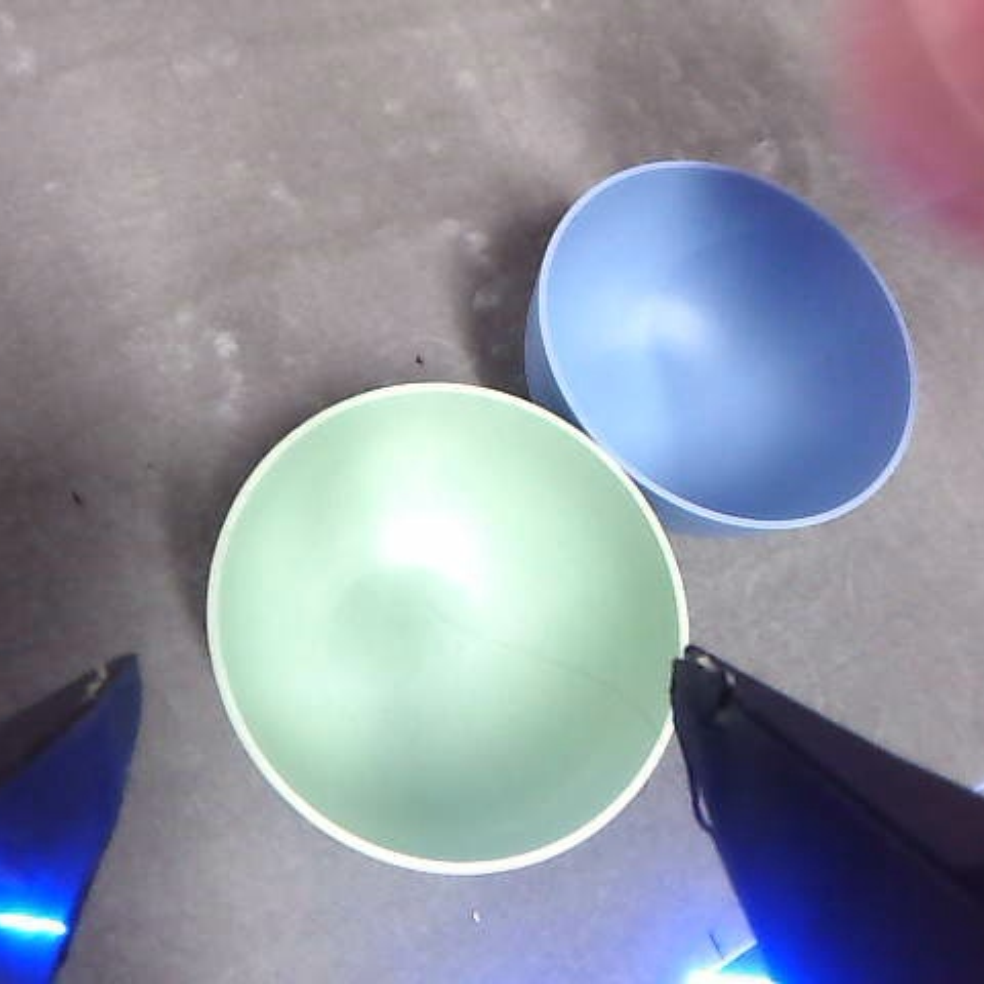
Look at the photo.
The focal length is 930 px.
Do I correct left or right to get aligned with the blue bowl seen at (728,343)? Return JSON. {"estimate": "right"}
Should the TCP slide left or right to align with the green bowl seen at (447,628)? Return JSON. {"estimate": "right"}
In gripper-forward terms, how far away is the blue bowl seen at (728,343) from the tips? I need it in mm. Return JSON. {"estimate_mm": 288}
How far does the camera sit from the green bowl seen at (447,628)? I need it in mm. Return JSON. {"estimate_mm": 354}
